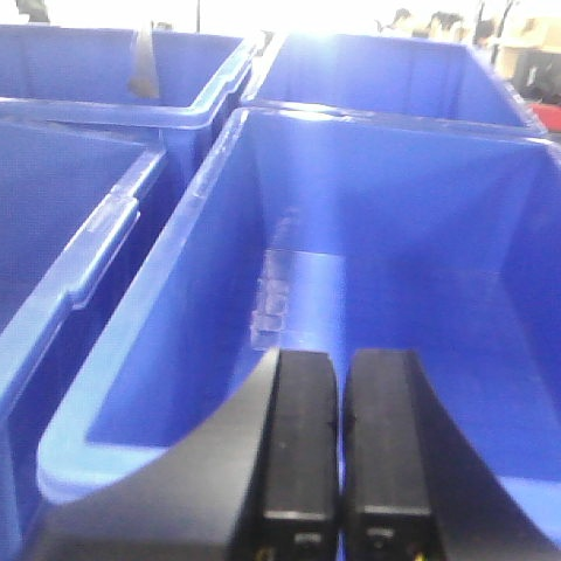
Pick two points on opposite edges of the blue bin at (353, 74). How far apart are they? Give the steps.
Physical span ≈ 34.1 cm
Edges: (262, 65), (515, 92)
Span in pixels = √((515 − 262)² + (92 − 65)²) = 254 px
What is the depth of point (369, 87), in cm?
102.7
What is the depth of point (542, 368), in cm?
53.7
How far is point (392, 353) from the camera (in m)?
0.115
